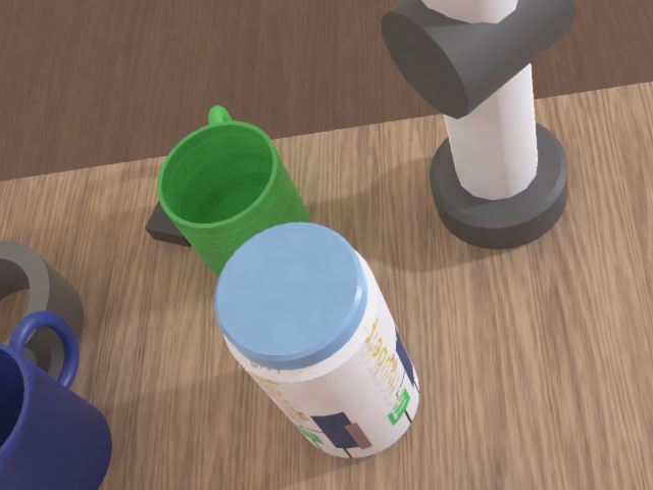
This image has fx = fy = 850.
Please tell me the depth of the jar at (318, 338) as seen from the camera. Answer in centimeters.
37.9 cm.
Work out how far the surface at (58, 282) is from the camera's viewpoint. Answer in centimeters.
58.4 cm.
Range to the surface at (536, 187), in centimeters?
52.5 cm.
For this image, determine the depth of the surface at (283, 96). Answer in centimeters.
149.5 cm.
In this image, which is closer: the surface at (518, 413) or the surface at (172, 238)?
The surface at (518, 413).
